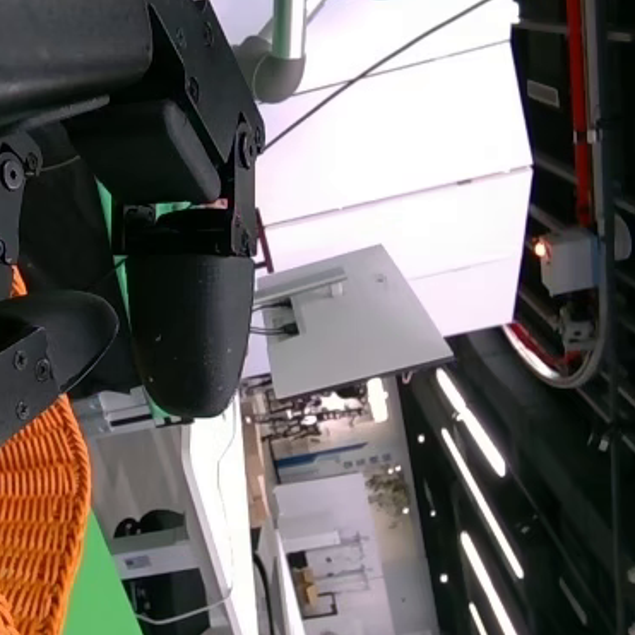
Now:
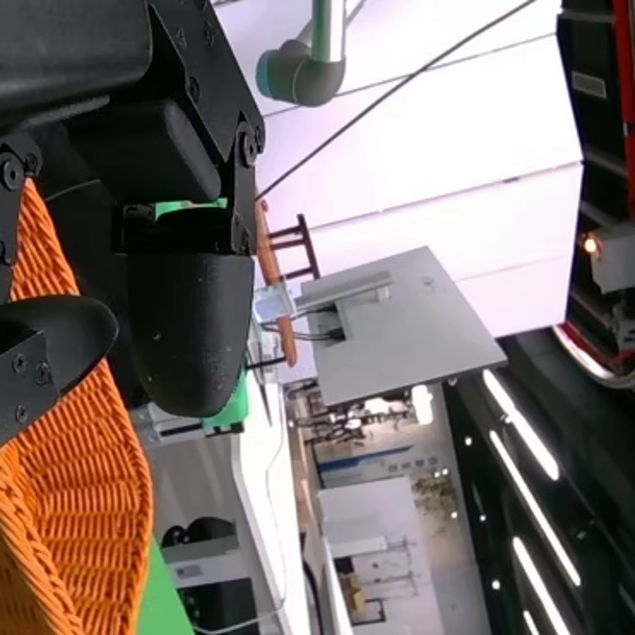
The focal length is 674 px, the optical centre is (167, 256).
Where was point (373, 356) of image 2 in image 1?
[326, 351]
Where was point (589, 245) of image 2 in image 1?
[539, 249]
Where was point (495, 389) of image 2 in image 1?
[447, 387]
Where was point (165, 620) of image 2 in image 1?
[104, 607]
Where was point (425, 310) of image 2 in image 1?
[376, 306]
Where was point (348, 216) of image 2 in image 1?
[307, 213]
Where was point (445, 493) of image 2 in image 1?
[398, 489]
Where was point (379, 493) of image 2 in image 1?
[333, 489]
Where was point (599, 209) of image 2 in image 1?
[548, 214]
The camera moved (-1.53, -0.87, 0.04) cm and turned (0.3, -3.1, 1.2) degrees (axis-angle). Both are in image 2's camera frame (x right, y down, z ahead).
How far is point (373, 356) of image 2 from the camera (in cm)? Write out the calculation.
Match in image 1: (326, 351)
Lens distortion: small
Without the rotation = (326, 351) rotated by (-0.3, 3.1, -1.2) degrees = (367, 352)
Parallax in x = 367 - 373 = -6 px, too small to triangulate
Depth by eye ≈ 139.5 cm
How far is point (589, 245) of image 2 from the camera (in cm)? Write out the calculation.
Match in image 1: (539, 249)
Lens distortion: too large to triangulate
Depth by eye ≈ 458.4 cm
